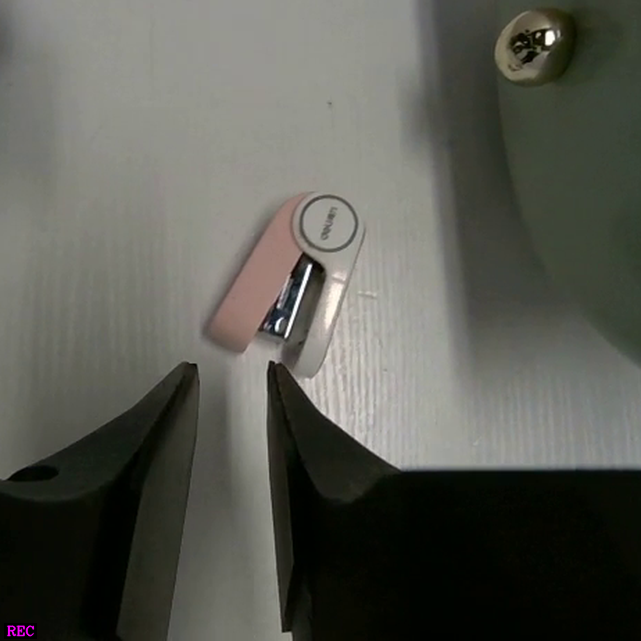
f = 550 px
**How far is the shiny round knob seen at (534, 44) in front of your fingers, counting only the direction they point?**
Around 8.6 cm

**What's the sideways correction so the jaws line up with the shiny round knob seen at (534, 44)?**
Right by 9.1 cm

